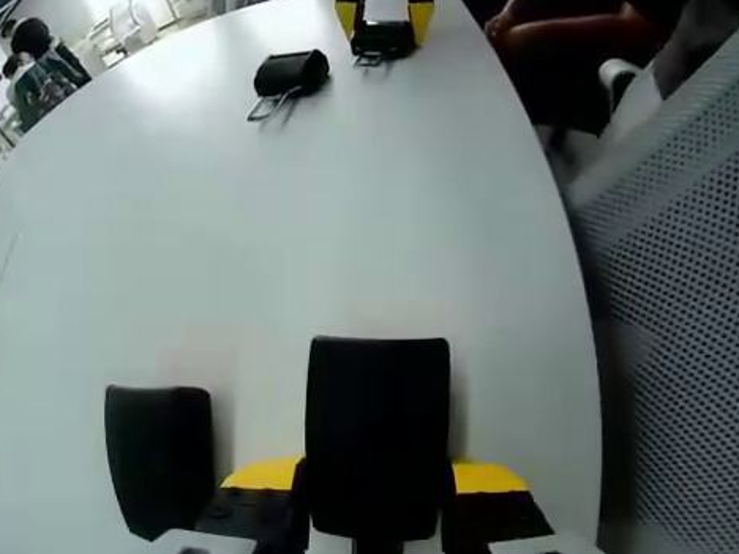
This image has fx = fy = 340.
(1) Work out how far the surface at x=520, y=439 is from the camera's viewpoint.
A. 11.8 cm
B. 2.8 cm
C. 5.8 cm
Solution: A
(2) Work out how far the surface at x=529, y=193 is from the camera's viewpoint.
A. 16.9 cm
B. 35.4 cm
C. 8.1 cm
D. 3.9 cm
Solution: A
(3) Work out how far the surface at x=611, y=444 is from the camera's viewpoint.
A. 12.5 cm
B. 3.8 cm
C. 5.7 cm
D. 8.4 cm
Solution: A
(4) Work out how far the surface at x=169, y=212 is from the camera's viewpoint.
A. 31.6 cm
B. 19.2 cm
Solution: B
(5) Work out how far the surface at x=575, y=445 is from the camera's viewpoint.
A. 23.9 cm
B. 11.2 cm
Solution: B
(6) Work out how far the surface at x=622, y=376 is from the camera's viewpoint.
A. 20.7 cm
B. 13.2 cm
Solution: B
